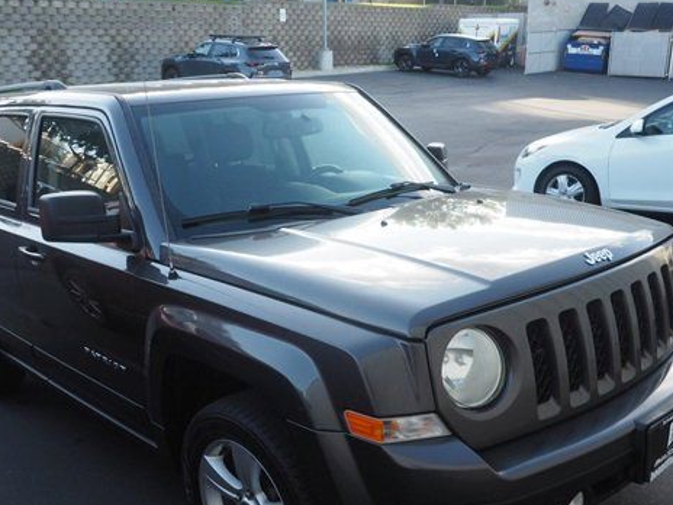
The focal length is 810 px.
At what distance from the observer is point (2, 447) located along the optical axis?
14.1ft

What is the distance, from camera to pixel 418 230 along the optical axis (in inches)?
126

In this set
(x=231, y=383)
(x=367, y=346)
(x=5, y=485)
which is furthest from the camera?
(x=5, y=485)

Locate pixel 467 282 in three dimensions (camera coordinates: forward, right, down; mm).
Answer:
(2611, 420, 96)

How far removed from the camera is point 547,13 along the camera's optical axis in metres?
38.6

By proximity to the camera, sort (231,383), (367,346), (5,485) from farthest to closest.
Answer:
1. (5,485)
2. (231,383)
3. (367,346)

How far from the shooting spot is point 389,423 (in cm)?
236

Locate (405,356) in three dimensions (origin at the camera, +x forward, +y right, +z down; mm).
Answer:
(2368, 201, 304)

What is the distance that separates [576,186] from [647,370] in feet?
20.4

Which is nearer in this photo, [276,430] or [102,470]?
[276,430]

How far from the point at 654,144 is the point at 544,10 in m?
32.6

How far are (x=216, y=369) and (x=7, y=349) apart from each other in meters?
2.21

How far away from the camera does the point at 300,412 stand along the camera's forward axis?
2.47 m

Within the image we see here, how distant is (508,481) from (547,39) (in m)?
36.4

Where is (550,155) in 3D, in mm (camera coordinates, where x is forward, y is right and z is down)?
(9055, 2355, -1060)

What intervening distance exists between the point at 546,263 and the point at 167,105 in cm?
182

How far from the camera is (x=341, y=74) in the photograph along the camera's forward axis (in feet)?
112

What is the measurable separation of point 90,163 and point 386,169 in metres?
1.39

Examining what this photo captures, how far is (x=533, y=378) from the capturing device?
99.7 inches

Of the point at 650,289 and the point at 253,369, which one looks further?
the point at 650,289

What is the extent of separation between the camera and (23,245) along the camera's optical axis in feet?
13.0

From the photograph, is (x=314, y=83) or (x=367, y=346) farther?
(x=314, y=83)

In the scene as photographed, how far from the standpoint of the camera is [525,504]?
7.83 feet
